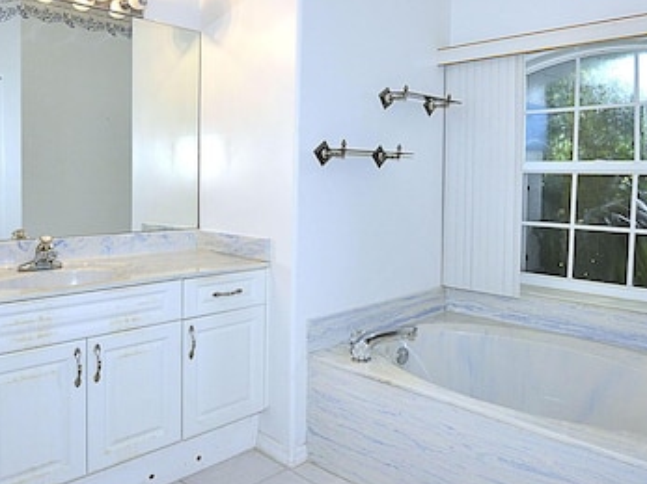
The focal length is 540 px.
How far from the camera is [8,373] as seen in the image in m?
1.78

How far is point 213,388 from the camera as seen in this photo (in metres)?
2.30

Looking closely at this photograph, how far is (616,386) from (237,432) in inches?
64.6

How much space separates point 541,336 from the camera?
258 cm

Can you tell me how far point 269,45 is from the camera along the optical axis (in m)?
2.30

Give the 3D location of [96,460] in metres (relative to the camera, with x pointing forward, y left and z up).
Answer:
(2.00, 0.78, -0.75)

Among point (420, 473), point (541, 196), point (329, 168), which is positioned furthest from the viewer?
point (541, 196)

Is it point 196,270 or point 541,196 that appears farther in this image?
point 541,196

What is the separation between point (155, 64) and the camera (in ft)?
8.67

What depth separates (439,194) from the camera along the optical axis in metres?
2.98

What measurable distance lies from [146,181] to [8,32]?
2.80 ft

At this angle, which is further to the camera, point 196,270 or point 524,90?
point 524,90

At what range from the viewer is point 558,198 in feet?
9.44

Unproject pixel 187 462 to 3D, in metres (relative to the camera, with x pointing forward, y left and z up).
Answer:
(2.33, 0.55, -0.89)

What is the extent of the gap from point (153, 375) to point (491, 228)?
5.82 feet

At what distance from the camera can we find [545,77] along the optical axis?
2.87 metres

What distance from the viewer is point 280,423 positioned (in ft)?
8.01

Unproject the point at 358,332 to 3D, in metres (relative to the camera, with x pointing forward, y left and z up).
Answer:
(2.58, -0.17, -0.41)

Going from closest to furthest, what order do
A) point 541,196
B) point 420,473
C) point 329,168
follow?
1. point 420,473
2. point 329,168
3. point 541,196

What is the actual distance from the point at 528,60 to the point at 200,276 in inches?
81.4

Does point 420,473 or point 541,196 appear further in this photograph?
point 541,196

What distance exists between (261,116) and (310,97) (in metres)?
0.27

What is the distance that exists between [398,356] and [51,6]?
2199 mm
